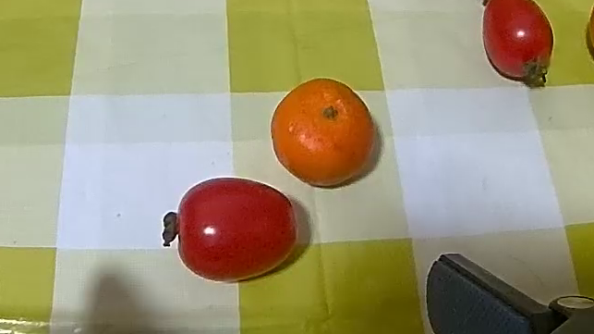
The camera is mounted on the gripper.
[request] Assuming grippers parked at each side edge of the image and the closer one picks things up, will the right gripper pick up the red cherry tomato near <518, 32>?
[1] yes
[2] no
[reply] 1
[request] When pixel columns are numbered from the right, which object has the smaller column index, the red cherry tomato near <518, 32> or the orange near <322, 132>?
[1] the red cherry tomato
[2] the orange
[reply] 1
